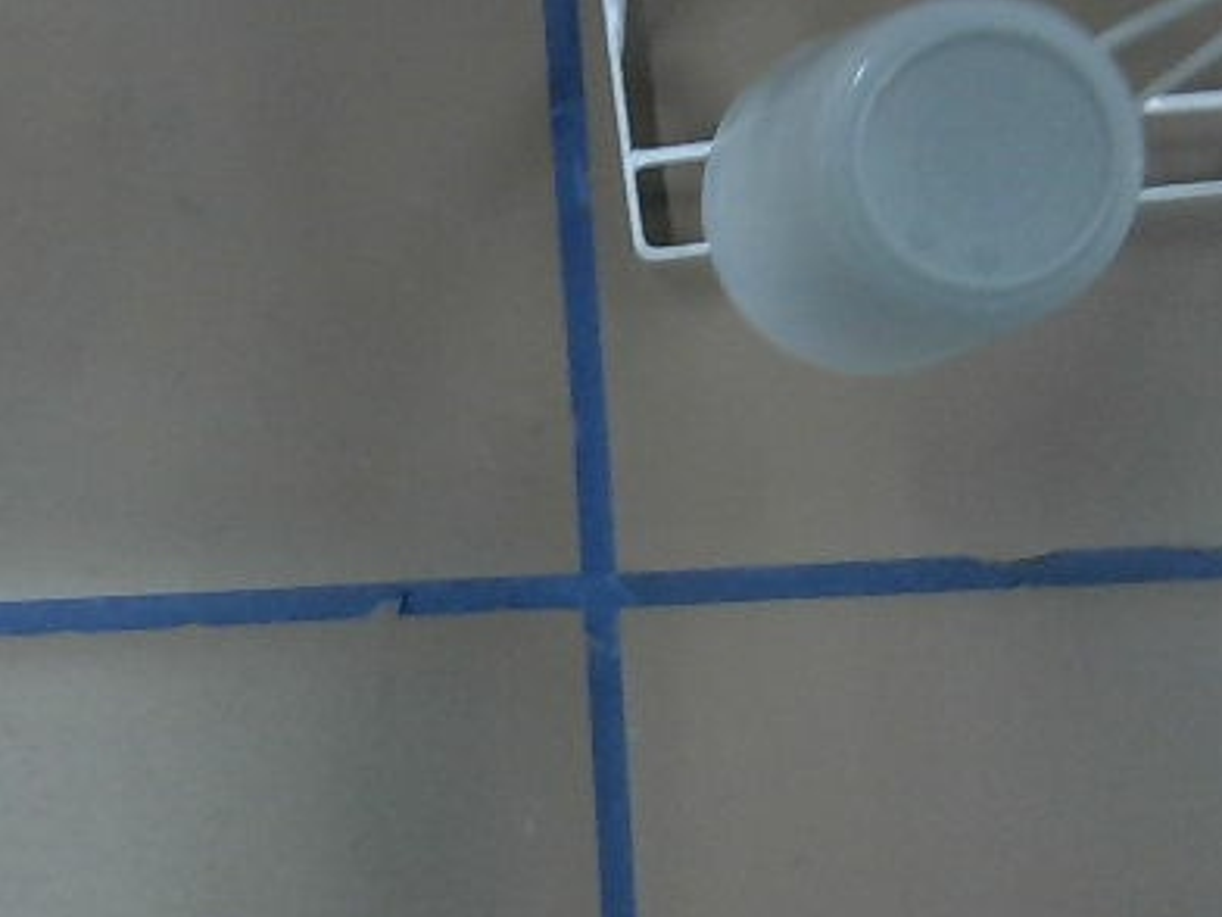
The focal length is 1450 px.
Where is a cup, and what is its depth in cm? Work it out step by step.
Pixel: (933, 179)
Endpoints: (860, 30), (990, 338)
Apparent span = √((990 − 860)² + (338 − 30)²) = 334 px
Real span ≈ 6.0 cm
Depth = focal length × real span / apparent span = 1450 × 6.0 / 334 = 26.0 cm
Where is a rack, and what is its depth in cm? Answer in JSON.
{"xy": [625, 73], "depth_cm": 40.5}
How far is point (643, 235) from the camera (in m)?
0.40
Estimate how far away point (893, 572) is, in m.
0.41
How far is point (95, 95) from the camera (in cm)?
41.1
